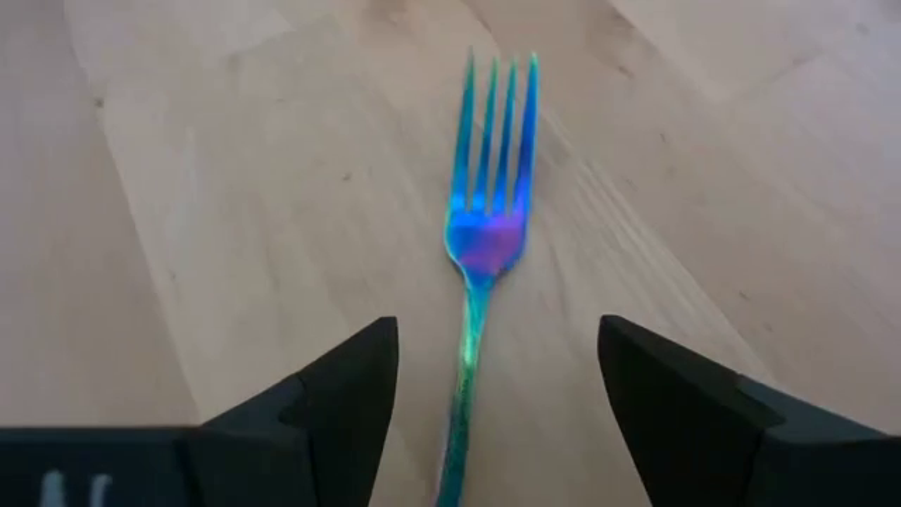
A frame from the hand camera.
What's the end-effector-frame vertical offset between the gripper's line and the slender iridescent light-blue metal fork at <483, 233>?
Up: 1.5cm
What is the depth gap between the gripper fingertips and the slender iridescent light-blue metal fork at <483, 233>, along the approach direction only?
~3.3cm
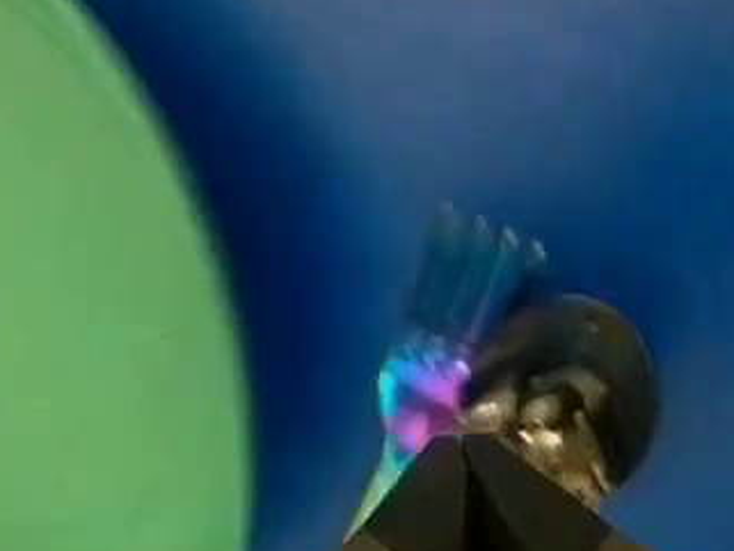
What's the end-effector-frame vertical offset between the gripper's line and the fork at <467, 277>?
Up: 0.8cm
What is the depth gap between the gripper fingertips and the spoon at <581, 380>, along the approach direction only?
~4.9cm
